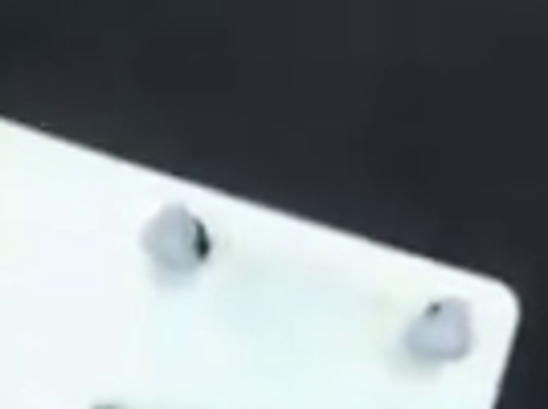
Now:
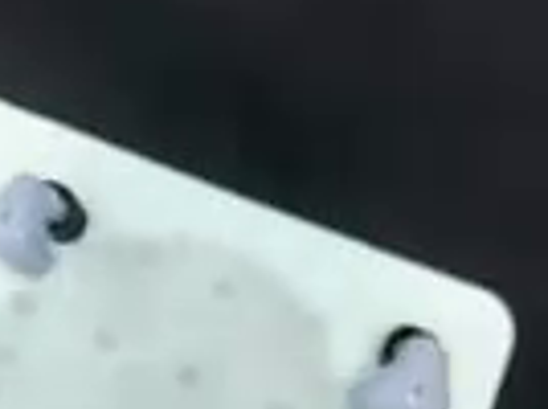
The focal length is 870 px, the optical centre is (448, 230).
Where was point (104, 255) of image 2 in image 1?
[231, 266]
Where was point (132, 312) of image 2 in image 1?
[254, 305]
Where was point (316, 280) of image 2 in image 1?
[380, 274]
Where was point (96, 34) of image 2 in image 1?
[209, 117]
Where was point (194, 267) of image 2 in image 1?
[293, 273]
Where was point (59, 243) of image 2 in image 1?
[198, 257]
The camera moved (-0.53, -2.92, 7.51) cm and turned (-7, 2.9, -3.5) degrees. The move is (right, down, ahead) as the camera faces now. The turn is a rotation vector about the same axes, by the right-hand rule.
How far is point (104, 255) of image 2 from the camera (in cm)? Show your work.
In image 1: (231, 266)
Lens distortion: too large to triangulate
Depth by eye ≈ 17.2 cm
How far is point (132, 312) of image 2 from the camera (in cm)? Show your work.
In image 1: (254, 305)
Lens distortion: too large to triangulate
Depth by eye ≈ 16.9 cm
